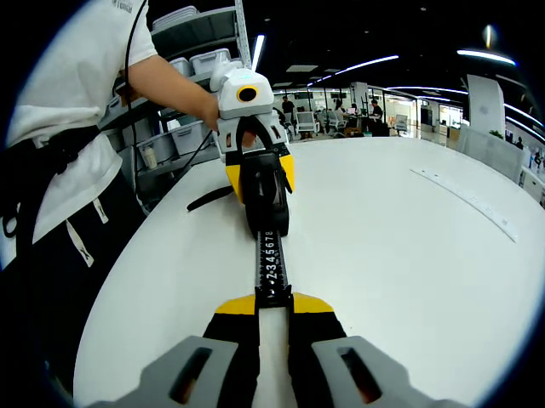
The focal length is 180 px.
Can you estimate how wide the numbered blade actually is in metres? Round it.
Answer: around 0.02 m
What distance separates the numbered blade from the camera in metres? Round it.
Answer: around 0.12 m
